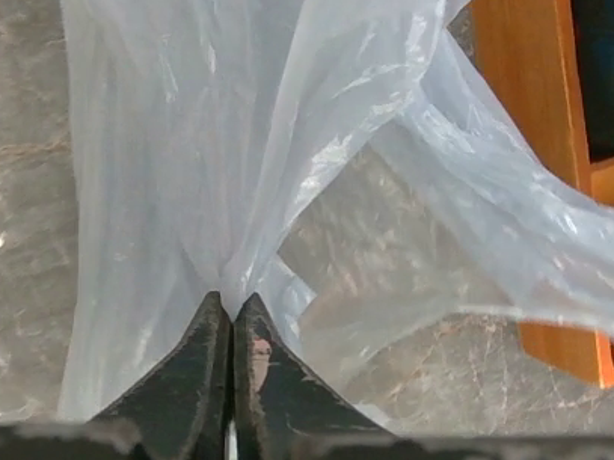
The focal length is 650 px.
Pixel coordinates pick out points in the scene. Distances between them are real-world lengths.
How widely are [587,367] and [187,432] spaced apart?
23.9 centimetres

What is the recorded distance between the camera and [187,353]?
10.3cm

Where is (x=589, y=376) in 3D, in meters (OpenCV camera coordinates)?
(0.113, 0.059, 0.276)

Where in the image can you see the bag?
(225, 61)

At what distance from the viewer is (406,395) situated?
0.293 meters

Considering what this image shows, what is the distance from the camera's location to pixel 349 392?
28.2cm

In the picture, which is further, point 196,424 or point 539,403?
point 539,403

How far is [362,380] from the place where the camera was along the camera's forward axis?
0.284 m

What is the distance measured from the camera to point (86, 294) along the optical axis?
23.5 centimetres

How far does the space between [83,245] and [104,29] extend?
0.253 ft

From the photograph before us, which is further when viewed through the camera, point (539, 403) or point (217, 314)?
point (539, 403)

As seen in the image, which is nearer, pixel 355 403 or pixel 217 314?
pixel 217 314

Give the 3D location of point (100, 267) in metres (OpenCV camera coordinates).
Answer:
(-0.077, 0.014, 0.234)

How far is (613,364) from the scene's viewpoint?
27.3 centimetres

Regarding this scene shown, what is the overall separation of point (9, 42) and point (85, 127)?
3.8 centimetres

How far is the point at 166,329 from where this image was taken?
0.780ft

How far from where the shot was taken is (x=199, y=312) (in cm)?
12.7

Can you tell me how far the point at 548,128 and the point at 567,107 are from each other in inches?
0.53
